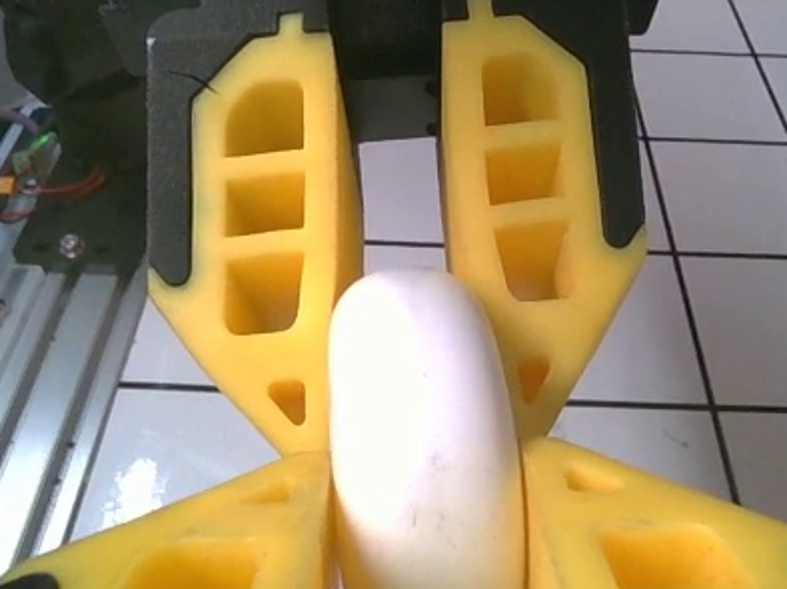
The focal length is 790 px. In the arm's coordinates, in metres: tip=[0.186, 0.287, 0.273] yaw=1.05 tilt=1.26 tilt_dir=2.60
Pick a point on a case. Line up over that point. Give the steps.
Case: pixel (426, 470)
Spot straight below the gripper: (426, 489)
Error right in the picture ≈ -0.001 m
Error up in the picture ≈ -0.005 m (as if seen from straight overhead; perspective puts the point's pixel above the landing spot)
Picture right, in the arm's axes = (cos(yaw), sin(yaw)) = (cos(1.05), sin(1.05)) = (0.498, 0.867)
Picture up, in the arm's axes = (-sin(yaw), cos(yaw)) = (-0.867, 0.498)
Move = error right × picture right + error up × picture up = -0.001 × (0.498, 0.867) + (-0.005) × (-0.867, 0.498) = (0.004, -0.003) m
Goal = tip + move = (0.186, 0.287) + (0.004, -0.003) = (0.190, 0.284) m
Length of the move = √(0.004² + (-0.003)²) = 0.005 m
Lined up to begin with (within 0.02 m)? 0.005 < 0.02, so yes
